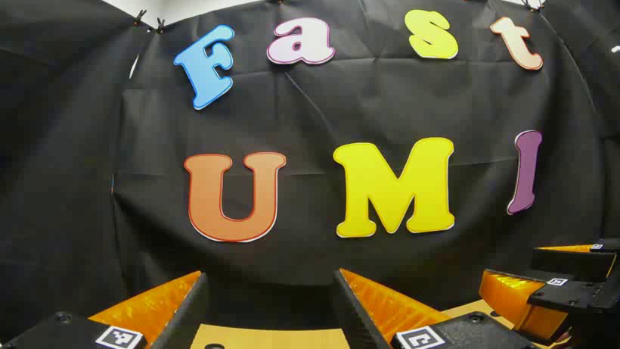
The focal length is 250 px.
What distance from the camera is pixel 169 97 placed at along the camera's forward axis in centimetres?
52.0

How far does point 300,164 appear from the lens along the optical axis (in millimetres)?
561

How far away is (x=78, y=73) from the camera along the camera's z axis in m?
0.312

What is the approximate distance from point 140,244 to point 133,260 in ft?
0.203

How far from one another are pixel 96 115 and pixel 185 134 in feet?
0.805

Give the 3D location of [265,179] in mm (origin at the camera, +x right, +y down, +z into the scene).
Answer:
(-103, 12, 549)

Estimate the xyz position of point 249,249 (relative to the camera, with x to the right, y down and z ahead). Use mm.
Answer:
(-137, 204, 538)

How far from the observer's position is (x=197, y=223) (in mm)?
522

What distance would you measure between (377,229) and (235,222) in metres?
0.339

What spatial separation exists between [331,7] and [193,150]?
623 millimetres

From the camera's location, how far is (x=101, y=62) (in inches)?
14.67

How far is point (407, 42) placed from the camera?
0.549 metres

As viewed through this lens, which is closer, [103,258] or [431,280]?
[103,258]

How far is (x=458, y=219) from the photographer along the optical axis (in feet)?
1.780

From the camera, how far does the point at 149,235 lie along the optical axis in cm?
49.2

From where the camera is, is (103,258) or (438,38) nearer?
(103,258)

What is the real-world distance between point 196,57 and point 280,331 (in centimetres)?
86.3

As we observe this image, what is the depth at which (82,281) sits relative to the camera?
0.314m

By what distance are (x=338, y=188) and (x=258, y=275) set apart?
30.7 centimetres

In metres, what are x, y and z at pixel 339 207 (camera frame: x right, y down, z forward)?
(0.070, 0.089, 0.566)
